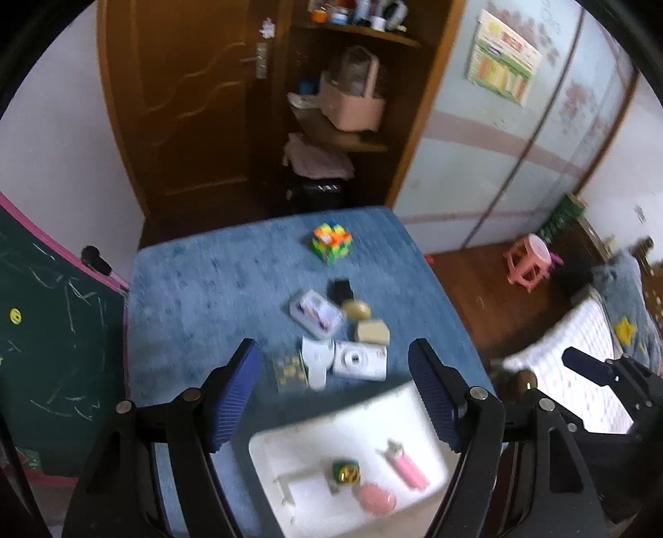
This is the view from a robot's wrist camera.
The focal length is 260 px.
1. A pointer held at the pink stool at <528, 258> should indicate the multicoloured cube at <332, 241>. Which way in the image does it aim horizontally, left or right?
left
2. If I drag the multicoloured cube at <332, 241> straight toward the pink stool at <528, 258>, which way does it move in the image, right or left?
right
